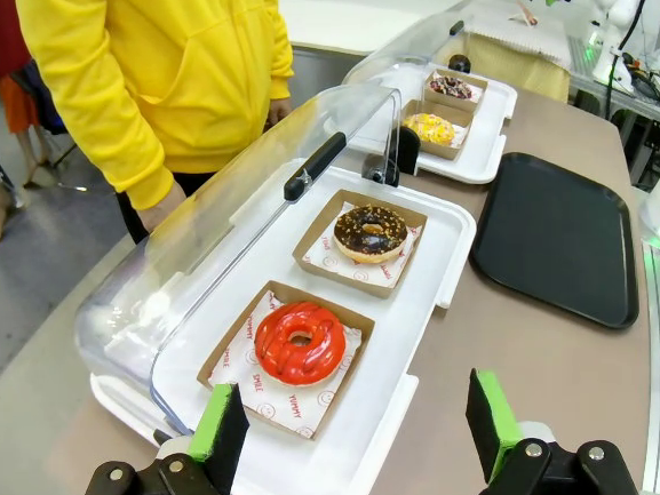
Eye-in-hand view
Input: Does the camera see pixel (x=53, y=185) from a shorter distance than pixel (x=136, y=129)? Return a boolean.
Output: False
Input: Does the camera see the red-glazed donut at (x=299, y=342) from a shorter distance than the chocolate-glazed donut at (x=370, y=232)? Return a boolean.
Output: True
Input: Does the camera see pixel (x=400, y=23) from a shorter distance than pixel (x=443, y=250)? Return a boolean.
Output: False
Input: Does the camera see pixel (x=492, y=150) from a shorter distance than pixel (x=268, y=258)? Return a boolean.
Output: False
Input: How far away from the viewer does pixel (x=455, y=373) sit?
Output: About 421 mm
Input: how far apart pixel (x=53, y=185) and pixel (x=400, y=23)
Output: About 2171 mm
